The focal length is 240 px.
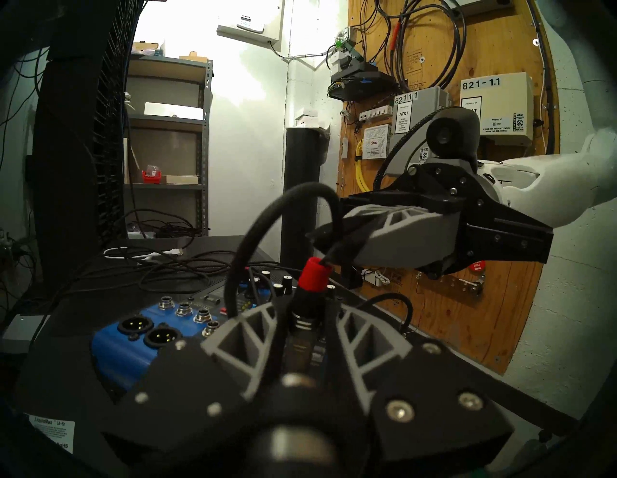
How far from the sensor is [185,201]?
1594mm

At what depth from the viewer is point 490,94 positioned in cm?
66.7

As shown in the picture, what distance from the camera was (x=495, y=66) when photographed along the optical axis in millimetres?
717

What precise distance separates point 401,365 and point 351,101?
1.622m

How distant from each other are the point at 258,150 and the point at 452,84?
1.366m

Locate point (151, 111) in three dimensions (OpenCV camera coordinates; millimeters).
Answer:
(-883, -714, 1186)

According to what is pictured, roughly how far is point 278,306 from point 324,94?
1.975m

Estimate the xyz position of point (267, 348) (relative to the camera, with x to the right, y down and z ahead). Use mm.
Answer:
(-14, 40, 81)

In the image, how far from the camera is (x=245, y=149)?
1.753 meters

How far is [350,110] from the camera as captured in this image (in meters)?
1.434

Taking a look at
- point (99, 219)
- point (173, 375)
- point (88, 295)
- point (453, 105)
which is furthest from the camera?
point (453, 105)

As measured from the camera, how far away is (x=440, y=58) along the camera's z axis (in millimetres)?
915

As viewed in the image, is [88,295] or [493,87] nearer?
[88,295]

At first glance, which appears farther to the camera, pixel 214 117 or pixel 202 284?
pixel 214 117

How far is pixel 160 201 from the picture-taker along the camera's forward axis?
1507 millimetres

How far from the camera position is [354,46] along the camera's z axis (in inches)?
53.80

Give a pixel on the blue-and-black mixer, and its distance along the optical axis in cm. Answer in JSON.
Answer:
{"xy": [133, 347], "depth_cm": 11.9}

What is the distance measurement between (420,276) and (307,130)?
1.230 m
